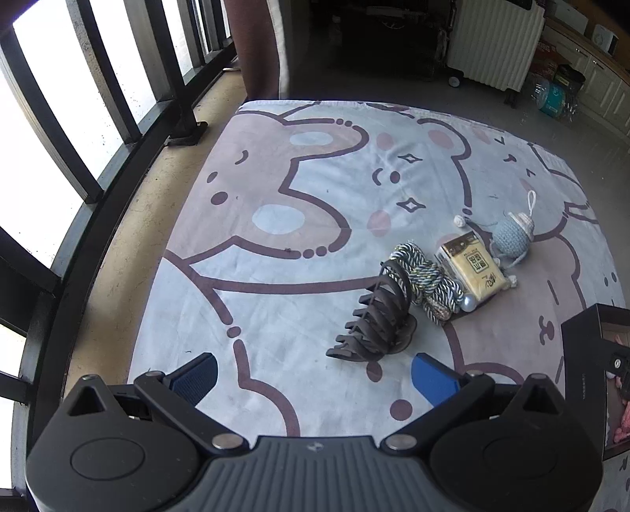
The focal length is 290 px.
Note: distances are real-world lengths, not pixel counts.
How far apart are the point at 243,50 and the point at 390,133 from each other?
1.127 ft

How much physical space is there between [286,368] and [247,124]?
0.414 metres

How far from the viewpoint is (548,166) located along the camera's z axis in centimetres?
41.4

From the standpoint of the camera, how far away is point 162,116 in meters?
0.408

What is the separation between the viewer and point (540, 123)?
83.6 cm

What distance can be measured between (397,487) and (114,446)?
0.063 m

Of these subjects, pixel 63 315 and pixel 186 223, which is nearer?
pixel 63 315

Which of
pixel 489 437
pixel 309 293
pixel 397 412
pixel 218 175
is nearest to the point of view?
pixel 489 437

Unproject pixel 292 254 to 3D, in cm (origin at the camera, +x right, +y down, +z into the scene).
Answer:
(-2.4, -3.7, 32.5)

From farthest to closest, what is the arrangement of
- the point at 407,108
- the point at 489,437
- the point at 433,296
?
the point at 407,108 → the point at 433,296 → the point at 489,437

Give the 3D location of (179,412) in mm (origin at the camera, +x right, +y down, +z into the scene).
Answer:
(-37, 34, 70)

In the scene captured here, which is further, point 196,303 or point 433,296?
point 196,303

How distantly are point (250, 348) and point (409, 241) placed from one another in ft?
0.682

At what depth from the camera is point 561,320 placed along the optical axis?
27.8cm

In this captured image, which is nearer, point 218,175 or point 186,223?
point 186,223

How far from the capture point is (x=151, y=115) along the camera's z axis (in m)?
0.405

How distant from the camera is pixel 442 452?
0.177 feet

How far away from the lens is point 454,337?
0.907 ft

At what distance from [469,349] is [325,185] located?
26.6 cm

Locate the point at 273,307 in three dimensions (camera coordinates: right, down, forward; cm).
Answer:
(-4.1, 2.0, 30.0)

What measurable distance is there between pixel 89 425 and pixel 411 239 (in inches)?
13.00

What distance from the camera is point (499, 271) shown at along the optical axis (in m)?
0.284

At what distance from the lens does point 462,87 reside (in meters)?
0.888
